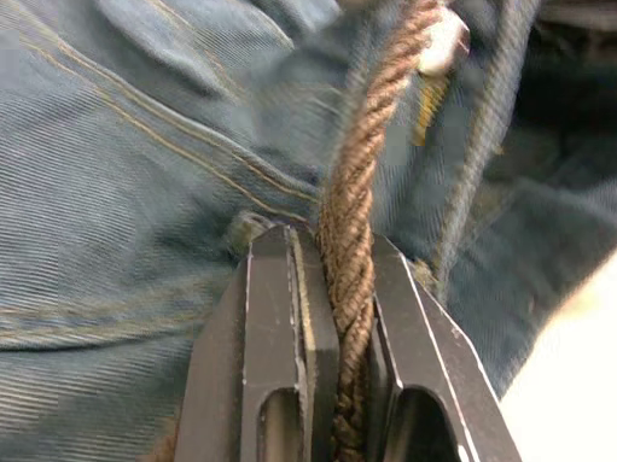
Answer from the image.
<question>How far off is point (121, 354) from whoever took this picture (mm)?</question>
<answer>about 112 mm</answer>
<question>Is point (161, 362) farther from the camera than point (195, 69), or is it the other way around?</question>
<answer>point (195, 69)</answer>
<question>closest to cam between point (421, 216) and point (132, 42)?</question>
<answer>point (421, 216)</answer>
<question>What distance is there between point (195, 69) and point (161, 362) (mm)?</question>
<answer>about 106 mm</answer>
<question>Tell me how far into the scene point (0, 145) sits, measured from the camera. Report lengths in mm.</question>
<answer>about 130 mm</answer>
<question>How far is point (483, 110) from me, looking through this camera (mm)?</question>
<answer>about 118 mm</answer>
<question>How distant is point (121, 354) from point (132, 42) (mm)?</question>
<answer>about 112 mm</answer>
